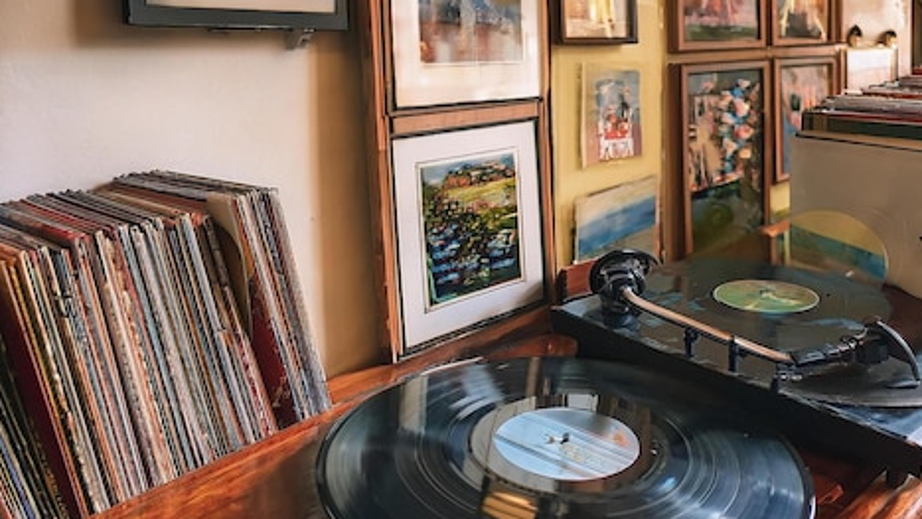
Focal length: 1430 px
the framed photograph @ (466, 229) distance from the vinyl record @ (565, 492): 38.6 centimeters
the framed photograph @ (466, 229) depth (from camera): 122.9 centimeters
